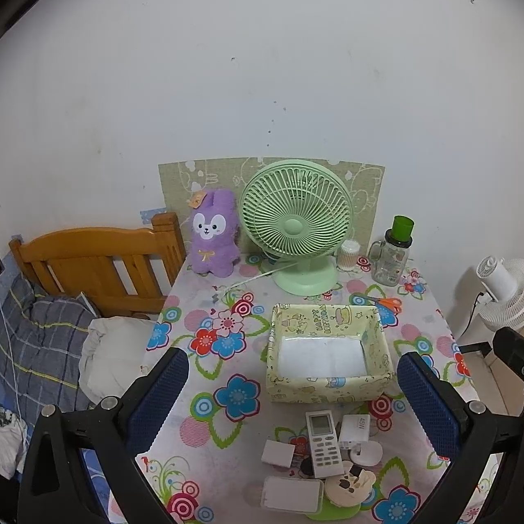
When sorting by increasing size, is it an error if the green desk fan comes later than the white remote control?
no

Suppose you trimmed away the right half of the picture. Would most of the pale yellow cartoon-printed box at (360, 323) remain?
no

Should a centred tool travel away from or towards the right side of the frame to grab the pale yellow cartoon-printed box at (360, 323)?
towards

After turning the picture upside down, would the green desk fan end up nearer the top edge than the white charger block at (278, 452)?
no

